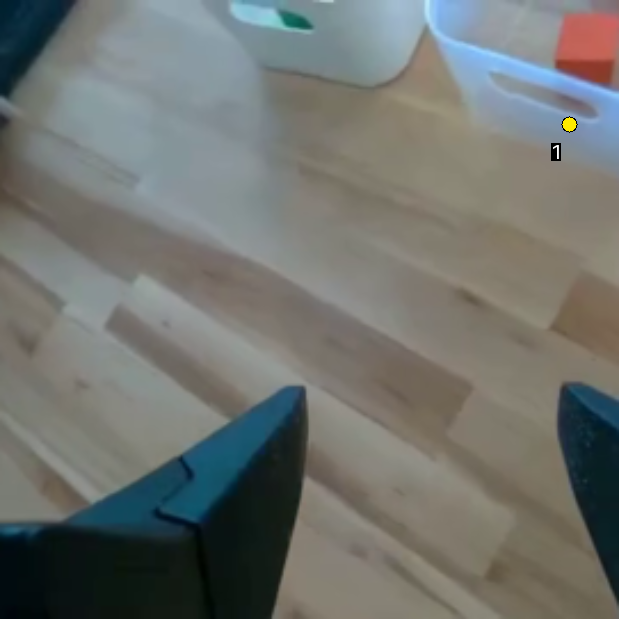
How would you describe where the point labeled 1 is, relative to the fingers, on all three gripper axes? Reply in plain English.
0.082 metres to the right, 0.045 metres up and 0.198 metres forward in the hand's frame.
